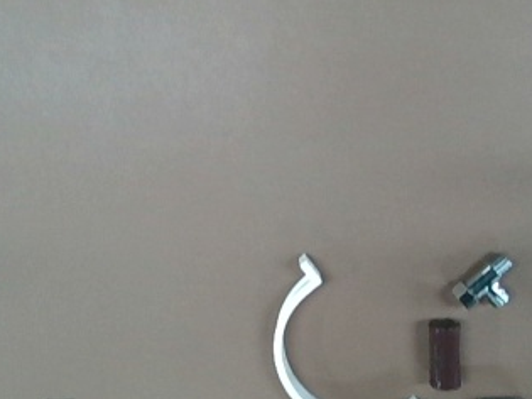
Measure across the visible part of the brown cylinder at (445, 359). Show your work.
Actual size ≈ 6.5 cm
Endpoints: (445, 320), (445, 389)
Apparent size = 389 - 320 = 69 px
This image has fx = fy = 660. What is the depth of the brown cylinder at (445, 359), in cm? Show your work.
Depth = focal length * actual size / apparent size = 660 * 6.5 / 69 = 62.2 cm
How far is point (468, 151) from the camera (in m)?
0.598
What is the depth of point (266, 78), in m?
0.596
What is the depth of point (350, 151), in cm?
60.2
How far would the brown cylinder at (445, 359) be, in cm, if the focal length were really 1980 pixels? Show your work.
Depth = focal length * actual size / apparent size = 1980 * 6.5 / 69 = 186.5 cm
